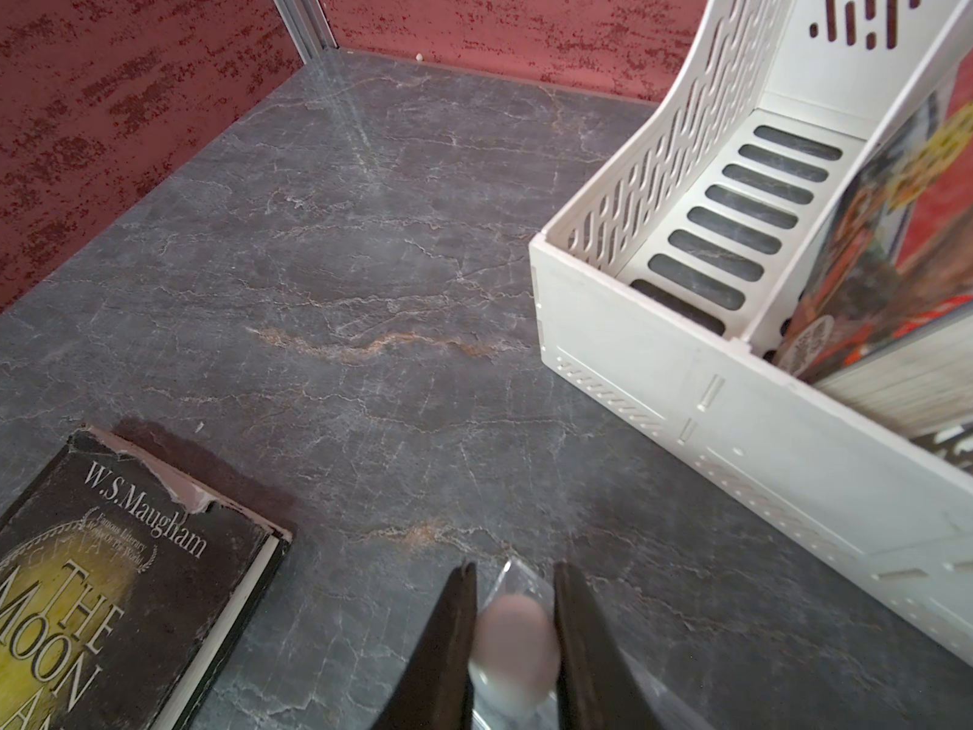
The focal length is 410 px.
> Is the pixel column number of the dark book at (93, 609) lower than that of the image's centre column?
Yes
> Which of right or left would make the claim 'the dark book isn't on the gripper's ___' a lie, judging by the camera view?
Left
